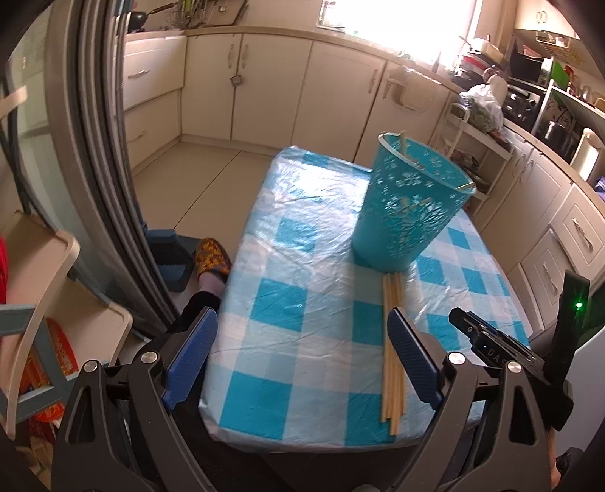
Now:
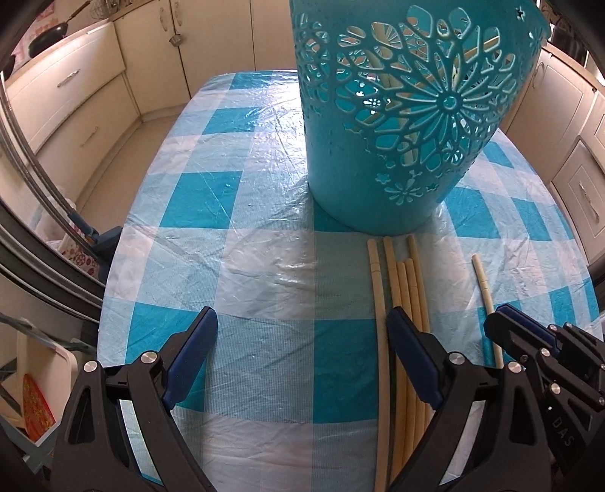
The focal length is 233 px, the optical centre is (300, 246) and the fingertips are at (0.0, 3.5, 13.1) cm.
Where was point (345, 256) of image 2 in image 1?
[368, 278]
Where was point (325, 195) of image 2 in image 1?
[361, 248]
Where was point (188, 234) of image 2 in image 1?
[292, 251]
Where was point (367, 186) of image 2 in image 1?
[382, 248]
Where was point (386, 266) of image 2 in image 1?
[388, 286]
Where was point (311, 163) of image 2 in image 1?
[356, 232]
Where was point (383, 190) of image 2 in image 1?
[388, 251]
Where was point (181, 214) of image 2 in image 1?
[286, 239]
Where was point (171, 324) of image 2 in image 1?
[285, 290]
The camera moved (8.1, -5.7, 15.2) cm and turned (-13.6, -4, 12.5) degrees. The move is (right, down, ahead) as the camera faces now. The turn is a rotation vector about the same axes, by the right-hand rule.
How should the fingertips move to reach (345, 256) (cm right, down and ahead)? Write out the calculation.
Same point in image 1: (368, 278)
Lens distortion: small
Without the rotation = (368, 278) rotated by (13.6, 4, -12.5) degrees = (386, 205)
Disparity in y = 205 - 256 = -51 px
Pixels from centre = 205 - 246 = -41 px
Depth = (focal length × move down - pixels from centre × move ahead) / disparity = (233 × (-5.7) - (-41) × 15.2) / (-51) = (-1328.1 - (-623.2)) / (-51) = -704.9 / (-51) = 13.8 cm
Right of the camera = (x - centre x) × depth / focal length = (345 - 300) × 13.8 / 233 = 2.7 cm
Down from the camera = (y - centre y) × depth / focal length = (256 - 246) × 13.8 / 233 = 0.6 cm
From the fingertips = (right, down, depth) - fingertips = (2.7, 0.6, 13.8) - (0.0, 3.5, 13.1) = (2.7, -2.9, 0.7) cm
Between the fingers? no
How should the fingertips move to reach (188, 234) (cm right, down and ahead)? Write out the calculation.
Same point in image 1: (292, 251)
Lens distortion: too large to triangulate
Depth by eye ≈ 14.5 cm
Right of the camera ≈ -7.5 cm
Down from the camera ≈ -0.8 cm
From the fingertips = (right, down, depth) - fingertips = (-7.5, -0.8, 14.5) - (0.0, 3.5, 13.1) = (-7.5, -4.3, 1.4) cm
Between the fingers? no
